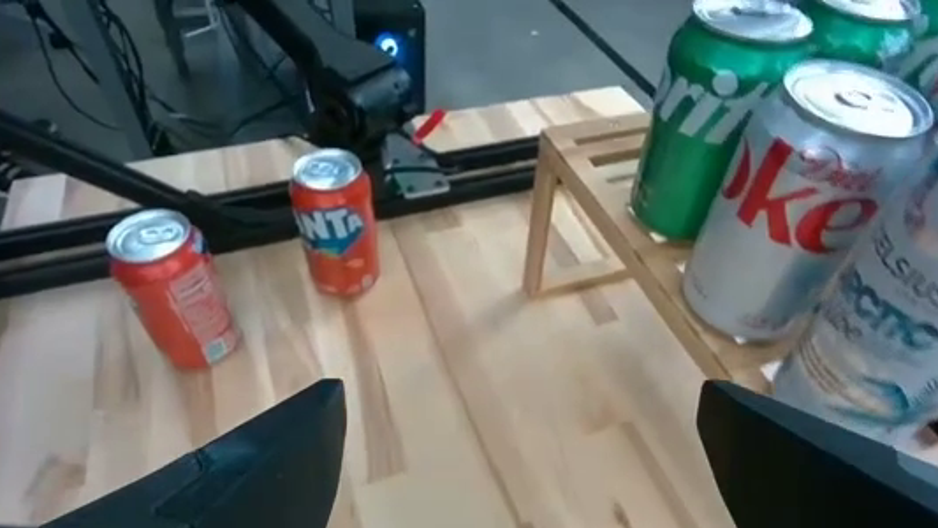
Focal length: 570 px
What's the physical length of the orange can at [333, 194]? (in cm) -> I'd guess 12 cm.
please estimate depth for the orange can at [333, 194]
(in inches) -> Maybe 17 in.
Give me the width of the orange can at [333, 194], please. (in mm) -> Close to 61 mm.
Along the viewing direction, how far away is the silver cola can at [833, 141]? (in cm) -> It's roughly 21 cm from the lens.
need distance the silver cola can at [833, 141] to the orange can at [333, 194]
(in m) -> Estimated: 0.34 m.
